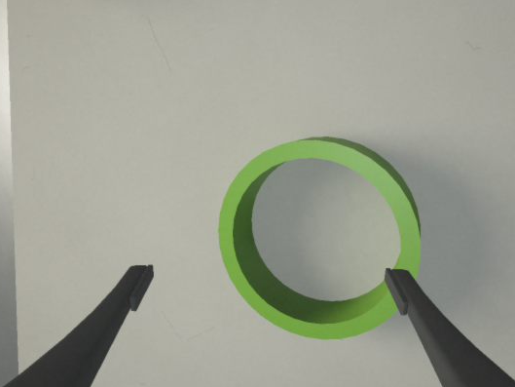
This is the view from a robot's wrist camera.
Point the gripper at the roll of tape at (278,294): going by the camera picture, up or down?

Down.

Point the gripper at point (388,348): going by the camera picture, up or down?

Down.

Point the gripper at point (365,354): going by the camera picture, up or down?

Down.

how far ahead of the gripper tips is point (114,220) along its axis

About 11.5 cm.

How much lateral travel brings the tool tip in line with the roll of tape?

Right by 0.5 cm.

How far does the hand have to reach forward to get level with the roll of tape?

About 6.5 cm.

How far forward along the tool axis does point (388,348) sit relative to the gripper's fingertips?

About 5.4 cm.

In the direction the gripper is pointing, how far off is point (365,354)?

About 5.7 cm.

